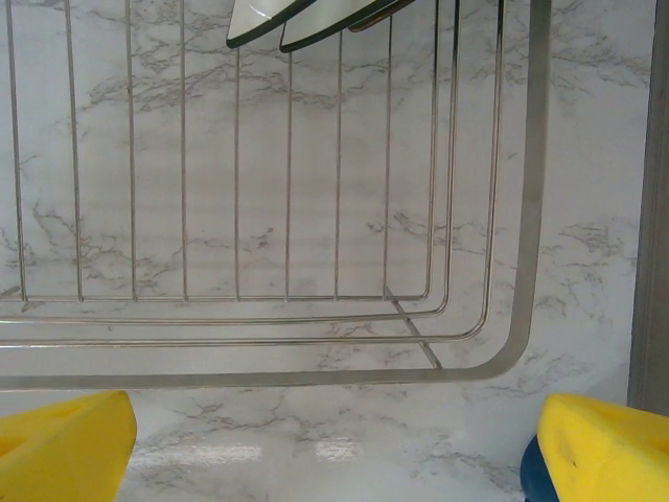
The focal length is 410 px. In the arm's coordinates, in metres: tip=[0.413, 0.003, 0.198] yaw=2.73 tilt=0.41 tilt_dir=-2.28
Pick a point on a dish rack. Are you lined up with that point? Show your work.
Dish rack: pixel (340, 307)
Going straight down, the gripper lands at: (303, 296)
Offset right in the image ≈ 0.024 m
Offset up in the image ≈ -0.008 m
Image right, in the arm's axes = (cos(yaw), sin(yaw)) = (cos(2.73), sin(2.73)) = (-0.916, 0.400)
Image up, in the arm's axes = (-sin(yaw), cos(yaw)) = (-0.400, -0.916)
Move = offset right × image right + offset up × image up = 0.024 × (-0.916, 0.400) + (-0.008) × (-0.400, -0.916) = (-0.019, 0.017) m
Target = tip + move = (0.413, 0.003) + (-0.019, 0.017) = (0.394, 0.020) m
Distance to move = √((-0.019)² + 0.017²) = 0.025 m
Lined up (within 0.02 m)? 0.025 ≥ 0.02, so no
